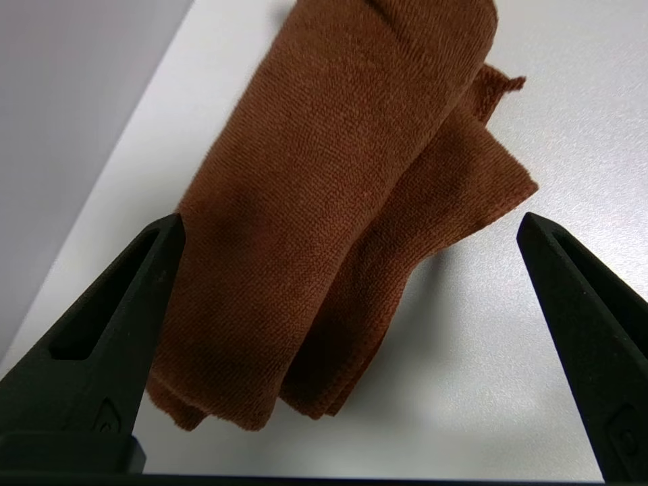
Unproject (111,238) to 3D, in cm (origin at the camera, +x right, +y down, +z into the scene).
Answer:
(-10.2, -0.2, 20.5)

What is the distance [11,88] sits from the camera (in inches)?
6.05

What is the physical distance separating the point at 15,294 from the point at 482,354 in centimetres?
21.4

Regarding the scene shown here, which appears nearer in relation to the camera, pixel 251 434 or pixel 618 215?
pixel 618 215

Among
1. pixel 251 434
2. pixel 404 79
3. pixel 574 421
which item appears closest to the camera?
pixel 404 79

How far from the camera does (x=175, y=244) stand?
112 millimetres

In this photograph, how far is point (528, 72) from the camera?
175 millimetres

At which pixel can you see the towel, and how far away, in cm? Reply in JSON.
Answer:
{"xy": [322, 202], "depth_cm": 13.1}

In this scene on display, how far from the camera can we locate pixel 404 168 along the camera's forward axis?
0.136m

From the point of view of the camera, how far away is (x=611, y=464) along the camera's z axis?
78mm

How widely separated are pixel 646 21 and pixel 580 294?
0.142 metres

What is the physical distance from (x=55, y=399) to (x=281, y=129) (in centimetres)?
9.6

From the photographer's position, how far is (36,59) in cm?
15.6

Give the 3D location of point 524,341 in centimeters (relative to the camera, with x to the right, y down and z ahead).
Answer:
(7.7, 3.8, 17.0)

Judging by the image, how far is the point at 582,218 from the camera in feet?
0.553

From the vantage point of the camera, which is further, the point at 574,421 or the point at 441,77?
the point at 574,421

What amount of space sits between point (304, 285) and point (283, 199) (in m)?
0.027

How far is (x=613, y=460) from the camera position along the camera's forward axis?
3.06 inches
